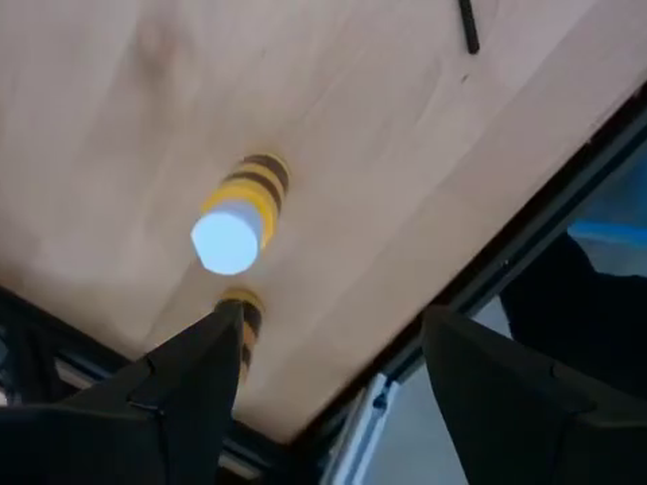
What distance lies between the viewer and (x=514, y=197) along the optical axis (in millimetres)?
266

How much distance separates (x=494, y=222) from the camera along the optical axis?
0.272 m

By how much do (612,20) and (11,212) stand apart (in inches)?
14.32

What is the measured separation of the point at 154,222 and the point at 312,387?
166mm

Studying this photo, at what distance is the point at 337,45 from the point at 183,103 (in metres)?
0.091

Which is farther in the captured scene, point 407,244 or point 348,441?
point 348,441

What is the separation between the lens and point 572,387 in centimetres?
6.8

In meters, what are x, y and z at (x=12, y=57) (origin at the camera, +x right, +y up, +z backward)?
(-0.176, 0.105, -0.234)

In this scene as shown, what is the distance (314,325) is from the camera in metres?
0.304

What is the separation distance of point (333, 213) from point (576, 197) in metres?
0.140

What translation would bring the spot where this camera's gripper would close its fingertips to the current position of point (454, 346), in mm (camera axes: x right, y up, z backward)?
(25, -1, 19)

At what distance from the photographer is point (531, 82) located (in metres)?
0.240

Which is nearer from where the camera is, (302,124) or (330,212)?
(302,124)

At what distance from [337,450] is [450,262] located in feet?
0.503

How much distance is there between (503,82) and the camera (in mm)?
239

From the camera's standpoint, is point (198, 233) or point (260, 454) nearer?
point (198, 233)

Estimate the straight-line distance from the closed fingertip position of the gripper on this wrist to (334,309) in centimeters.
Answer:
19.0

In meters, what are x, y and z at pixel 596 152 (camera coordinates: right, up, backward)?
(0.151, 0.050, -0.253)

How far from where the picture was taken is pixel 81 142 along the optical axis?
25.3 cm

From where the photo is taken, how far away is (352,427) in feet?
1.009

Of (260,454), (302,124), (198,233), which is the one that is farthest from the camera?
(260,454)

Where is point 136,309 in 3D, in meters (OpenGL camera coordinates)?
(-0.133, -0.047, -0.300)

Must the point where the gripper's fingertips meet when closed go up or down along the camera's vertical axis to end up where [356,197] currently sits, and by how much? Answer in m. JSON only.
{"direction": "up", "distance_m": 0.047}

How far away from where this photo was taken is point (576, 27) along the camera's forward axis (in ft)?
0.751

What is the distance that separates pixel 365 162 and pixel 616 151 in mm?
136

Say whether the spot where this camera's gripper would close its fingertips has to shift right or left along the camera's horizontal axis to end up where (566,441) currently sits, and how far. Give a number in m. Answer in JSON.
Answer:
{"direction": "right", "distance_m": 0.031}

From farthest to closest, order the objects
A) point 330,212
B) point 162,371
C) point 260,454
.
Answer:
point 260,454 → point 330,212 → point 162,371
